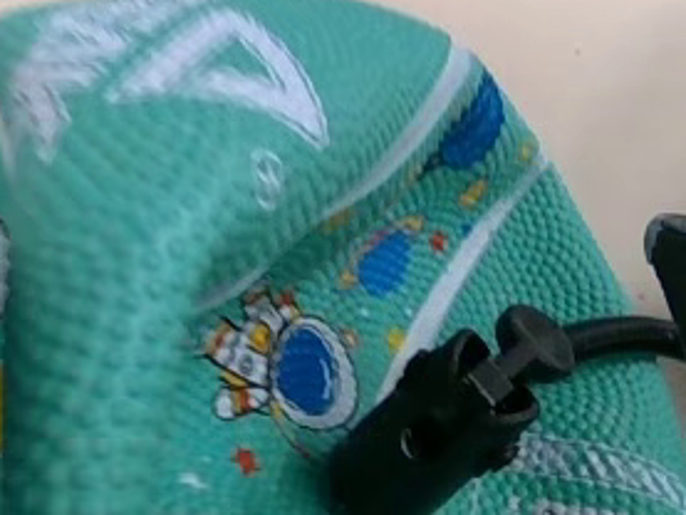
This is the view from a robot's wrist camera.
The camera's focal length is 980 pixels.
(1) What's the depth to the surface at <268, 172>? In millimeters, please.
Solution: 102
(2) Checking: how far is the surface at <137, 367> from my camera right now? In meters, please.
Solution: 0.084
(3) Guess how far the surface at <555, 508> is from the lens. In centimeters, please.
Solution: 15.8
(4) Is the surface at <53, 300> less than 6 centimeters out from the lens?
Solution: no
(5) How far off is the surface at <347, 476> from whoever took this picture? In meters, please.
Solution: 0.140
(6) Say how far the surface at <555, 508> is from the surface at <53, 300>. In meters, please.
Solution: 0.098
